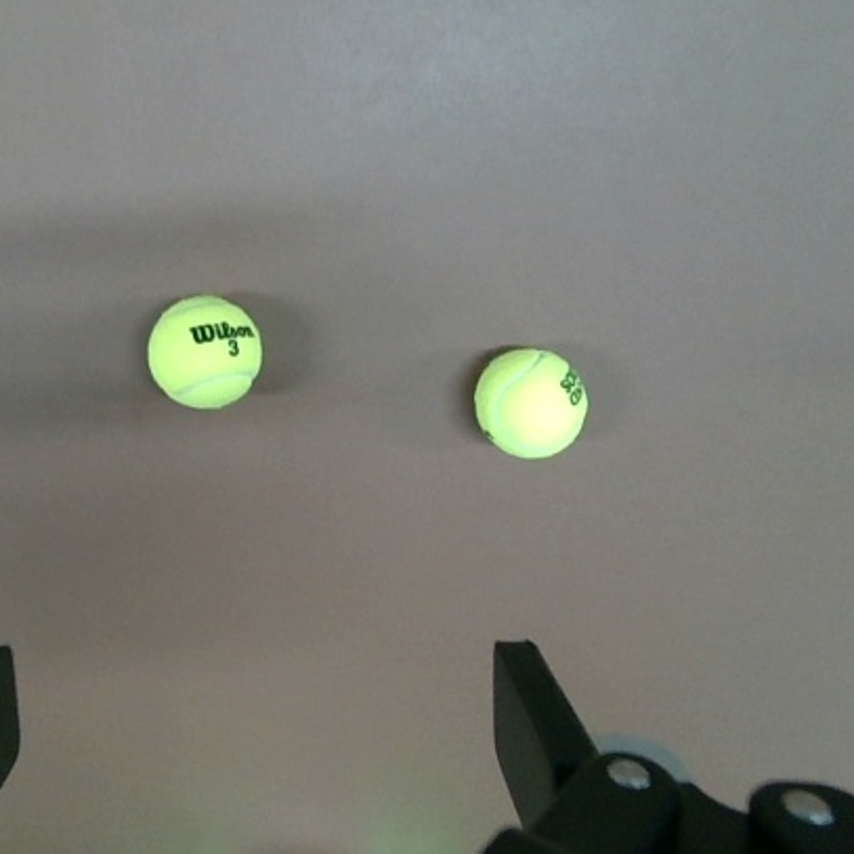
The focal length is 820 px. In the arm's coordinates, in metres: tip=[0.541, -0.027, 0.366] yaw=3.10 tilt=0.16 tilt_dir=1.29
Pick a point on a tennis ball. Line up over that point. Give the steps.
Tennis ball: at (204, 353)
Spot straight below the gripper: (308, 300)
Error right in the picture: about -0.058 m
Error up in the picture: about -0.018 m
Picture right, in the arm's axes = (cos(yaw), sin(yaw)) = (cos(3.10), sin(3.10)) = (-0.999, 0.042)
Picture up, in the arm's axes = (-sin(yaw), cos(yaw)) = (-0.042, -0.999)
Move = error right * picture right + error up * picture up = -0.058 * (-0.999, 0.042) + (-0.018) * (-0.042, -0.999) = (0.059, 0.016) m
New position = tip + move = (0.541, -0.027) + (0.059, 0.016) = (0.600, -0.011) m
Length of the move = sqrt(0.059^2 + 0.016^2) = 0.061 m
Already lined up (within 0.02 m)? 0.061 >= 0.02, so no
